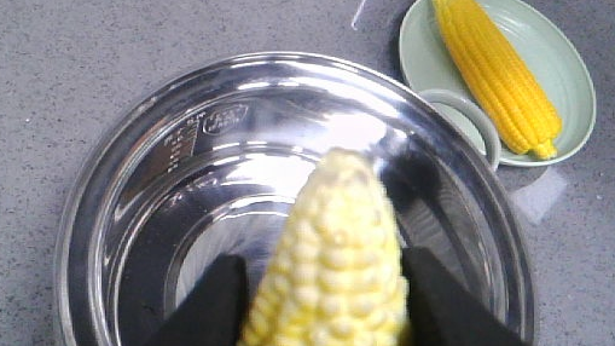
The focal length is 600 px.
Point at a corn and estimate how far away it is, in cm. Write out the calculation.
Pixel: (492, 67)
Edge pixels: (467, 84), (515, 52)
Size in pixels = √((515 - 467)² + (84 - 52)²) = 58 px
Physical size ≈ 4.9 cm
Depth = focal length · physical size / size in pixels = 600 · 4.9 / 58 = 50.7 cm
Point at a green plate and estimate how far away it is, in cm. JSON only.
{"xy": [547, 52], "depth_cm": 58.6}
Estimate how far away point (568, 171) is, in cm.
54.2
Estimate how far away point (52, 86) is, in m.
0.43
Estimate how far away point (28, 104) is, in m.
0.42
